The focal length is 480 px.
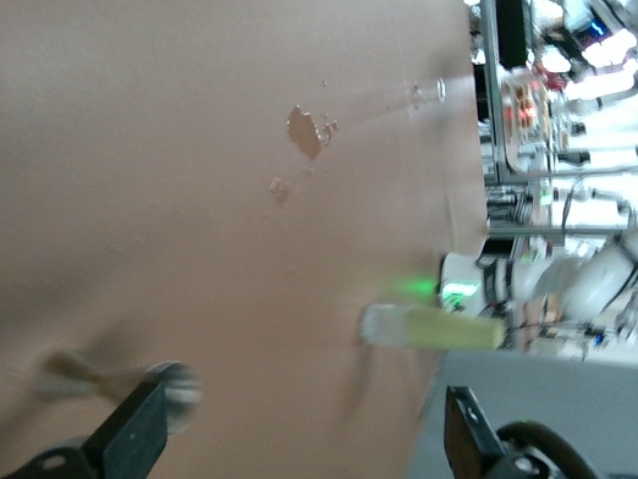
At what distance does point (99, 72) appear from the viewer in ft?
1.30

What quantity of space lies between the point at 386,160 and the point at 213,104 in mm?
502

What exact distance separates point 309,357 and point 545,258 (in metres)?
0.80

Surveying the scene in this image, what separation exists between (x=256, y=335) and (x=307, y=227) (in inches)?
7.04

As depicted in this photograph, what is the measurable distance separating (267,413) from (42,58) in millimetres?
456

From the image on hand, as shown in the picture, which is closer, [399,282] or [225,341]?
[225,341]

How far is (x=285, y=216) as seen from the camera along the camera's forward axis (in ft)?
2.09

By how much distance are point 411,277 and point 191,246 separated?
68.4cm

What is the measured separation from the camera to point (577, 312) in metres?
1.01

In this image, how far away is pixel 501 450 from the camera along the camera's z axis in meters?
0.12

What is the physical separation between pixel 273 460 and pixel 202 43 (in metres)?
0.51

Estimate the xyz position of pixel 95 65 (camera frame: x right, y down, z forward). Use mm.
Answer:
(-185, -145, 394)

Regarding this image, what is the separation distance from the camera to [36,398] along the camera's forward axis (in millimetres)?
355

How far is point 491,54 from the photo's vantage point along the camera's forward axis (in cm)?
212.0

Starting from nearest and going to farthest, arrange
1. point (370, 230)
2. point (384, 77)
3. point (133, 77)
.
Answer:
point (133, 77)
point (370, 230)
point (384, 77)

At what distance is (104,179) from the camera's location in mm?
403

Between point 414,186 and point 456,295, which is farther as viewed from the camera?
point 456,295

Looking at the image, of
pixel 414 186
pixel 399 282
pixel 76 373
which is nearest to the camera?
pixel 76 373

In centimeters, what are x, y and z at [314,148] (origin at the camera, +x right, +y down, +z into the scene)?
(-0.6, -13.5, 70.2)

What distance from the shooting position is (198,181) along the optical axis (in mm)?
499

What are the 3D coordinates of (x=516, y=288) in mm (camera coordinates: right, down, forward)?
(503, 126, 1189)

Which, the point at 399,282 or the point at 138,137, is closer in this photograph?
the point at 138,137

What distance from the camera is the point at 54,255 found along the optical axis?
36.7 centimetres
